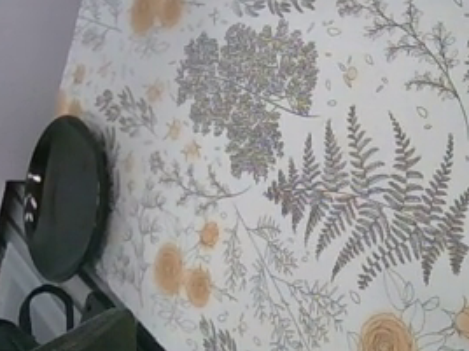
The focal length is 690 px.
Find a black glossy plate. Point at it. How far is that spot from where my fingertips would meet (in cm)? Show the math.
Where the fingertips would meet: pixel (328, 326), depth ≈ 14.9 cm
Black glossy plate: pixel (67, 173), depth ≈ 61.4 cm
Ahead = object depth - fingertip depth = 61.4 - 14.9 = 46.5 cm
Right of the fingertips ≈ -23.8 cm
Down from the fingertips ≈ -7.7 cm
Total distance = √(ahead² + right² + down²) = √(46.5² + (-23.8)² + (-7.7)²) = 52.8 cm
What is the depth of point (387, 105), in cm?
37.9
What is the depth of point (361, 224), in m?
0.388
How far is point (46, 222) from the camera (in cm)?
63.9
